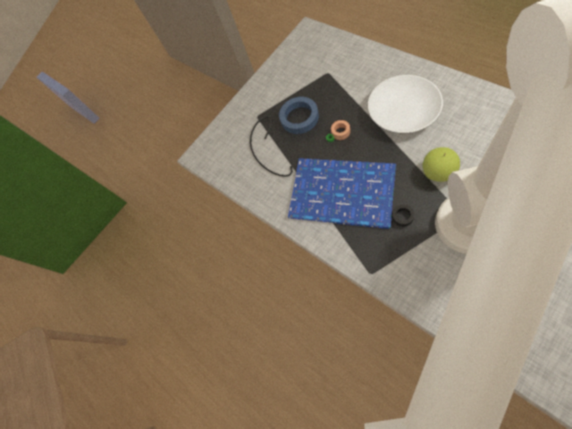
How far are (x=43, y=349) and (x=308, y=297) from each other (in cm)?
92.9

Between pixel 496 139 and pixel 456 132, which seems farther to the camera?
pixel 456 132

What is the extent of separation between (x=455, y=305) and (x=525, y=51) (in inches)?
10.54

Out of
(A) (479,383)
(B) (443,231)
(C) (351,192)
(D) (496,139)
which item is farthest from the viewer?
(C) (351,192)

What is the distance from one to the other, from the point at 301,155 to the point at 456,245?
43.7 cm

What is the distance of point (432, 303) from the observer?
741 millimetres

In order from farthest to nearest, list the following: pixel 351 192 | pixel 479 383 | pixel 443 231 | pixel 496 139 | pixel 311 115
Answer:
pixel 311 115 > pixel 351 192 > pixel 443 231 > pixel 496 139 > pixel 479 383

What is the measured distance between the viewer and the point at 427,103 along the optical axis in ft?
3.00

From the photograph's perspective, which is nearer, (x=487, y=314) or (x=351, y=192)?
(x=487, y=314)

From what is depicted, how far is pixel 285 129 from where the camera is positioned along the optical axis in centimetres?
98.7

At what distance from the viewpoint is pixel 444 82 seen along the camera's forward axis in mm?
944

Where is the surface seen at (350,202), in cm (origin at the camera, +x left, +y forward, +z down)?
(-15.6, 85.5, -2.9)

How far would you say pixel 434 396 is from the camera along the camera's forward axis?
1.128 ft

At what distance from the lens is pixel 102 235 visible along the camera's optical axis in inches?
71.01

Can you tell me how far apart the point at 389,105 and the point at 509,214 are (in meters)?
0.69

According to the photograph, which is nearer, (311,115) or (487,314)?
(487,314)

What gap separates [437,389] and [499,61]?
1.86 meters

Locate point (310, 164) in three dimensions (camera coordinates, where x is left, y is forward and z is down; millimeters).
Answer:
(-64, 919, -128)

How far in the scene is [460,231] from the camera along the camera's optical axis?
2.445ft

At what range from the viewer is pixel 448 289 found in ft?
2.44

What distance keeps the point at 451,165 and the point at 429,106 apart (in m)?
0.21

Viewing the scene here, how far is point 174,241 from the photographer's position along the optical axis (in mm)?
1701

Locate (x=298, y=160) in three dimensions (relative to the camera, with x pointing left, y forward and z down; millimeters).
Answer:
(-32, 945, -144)
